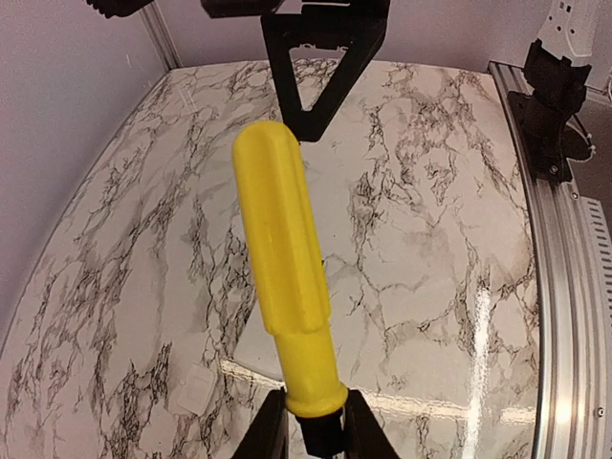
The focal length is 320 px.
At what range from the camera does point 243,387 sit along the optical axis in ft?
0.93

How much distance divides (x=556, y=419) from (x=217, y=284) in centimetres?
38.5

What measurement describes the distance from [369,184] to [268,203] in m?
0.33

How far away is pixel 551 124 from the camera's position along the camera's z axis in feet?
1.15

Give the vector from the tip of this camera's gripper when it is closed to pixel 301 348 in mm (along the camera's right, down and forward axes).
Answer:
(-4, -25, -14)

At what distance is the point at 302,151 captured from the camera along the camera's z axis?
17.02 inches

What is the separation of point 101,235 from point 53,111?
0.26 meters

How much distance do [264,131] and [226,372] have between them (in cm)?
27.9

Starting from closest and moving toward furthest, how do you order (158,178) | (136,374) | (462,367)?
(462,367) < (136,374) < (158,178)

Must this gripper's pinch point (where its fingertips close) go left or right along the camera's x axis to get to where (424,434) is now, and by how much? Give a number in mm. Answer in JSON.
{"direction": "right", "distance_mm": 99}

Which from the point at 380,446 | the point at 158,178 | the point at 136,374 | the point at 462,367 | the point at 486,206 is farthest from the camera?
the point at 158,178

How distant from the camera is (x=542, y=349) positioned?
255 millimetres

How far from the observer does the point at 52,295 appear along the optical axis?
0.37 metres

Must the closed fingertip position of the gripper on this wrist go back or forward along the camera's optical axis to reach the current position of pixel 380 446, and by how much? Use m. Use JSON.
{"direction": "back", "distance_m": 0.032}

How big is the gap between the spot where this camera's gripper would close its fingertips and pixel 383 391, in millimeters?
204

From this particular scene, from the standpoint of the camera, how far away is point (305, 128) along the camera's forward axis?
0.14 meters

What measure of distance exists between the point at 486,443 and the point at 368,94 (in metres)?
0.50

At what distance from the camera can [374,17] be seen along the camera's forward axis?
0.460 ft

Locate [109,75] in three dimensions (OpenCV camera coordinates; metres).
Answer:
(-0.413, -0.329, 0.515)

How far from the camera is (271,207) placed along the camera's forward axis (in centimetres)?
7.7

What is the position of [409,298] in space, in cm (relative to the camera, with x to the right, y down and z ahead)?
(9.7, 6.2, 30.8)

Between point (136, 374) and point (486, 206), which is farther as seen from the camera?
point (486, 206)

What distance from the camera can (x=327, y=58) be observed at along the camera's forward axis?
22.38 inches

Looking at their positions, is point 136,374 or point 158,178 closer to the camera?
point 136,374

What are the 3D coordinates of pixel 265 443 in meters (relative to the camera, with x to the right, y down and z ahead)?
(-0.011, 0.047, 0.063)

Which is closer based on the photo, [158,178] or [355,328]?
[355,328]

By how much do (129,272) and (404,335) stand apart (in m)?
0.34
